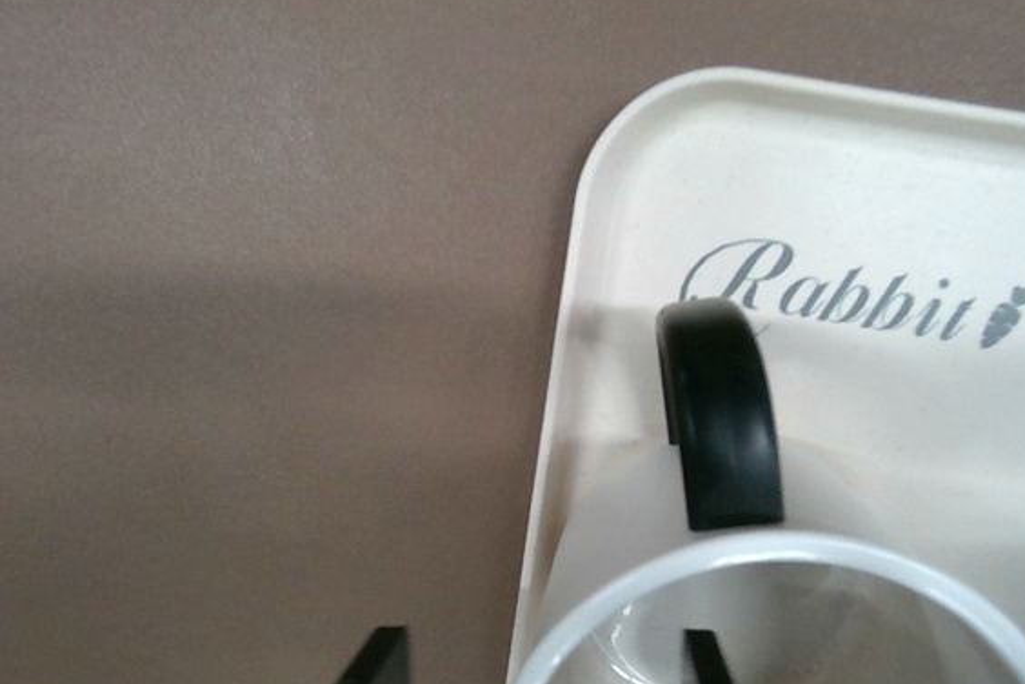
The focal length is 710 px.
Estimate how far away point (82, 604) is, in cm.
21.3
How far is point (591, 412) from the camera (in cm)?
18.8
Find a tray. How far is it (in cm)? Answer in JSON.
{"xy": [942, 266], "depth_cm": 17.5}
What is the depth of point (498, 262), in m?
0.18
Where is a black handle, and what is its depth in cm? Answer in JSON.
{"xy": [720, 419], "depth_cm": 11.3}
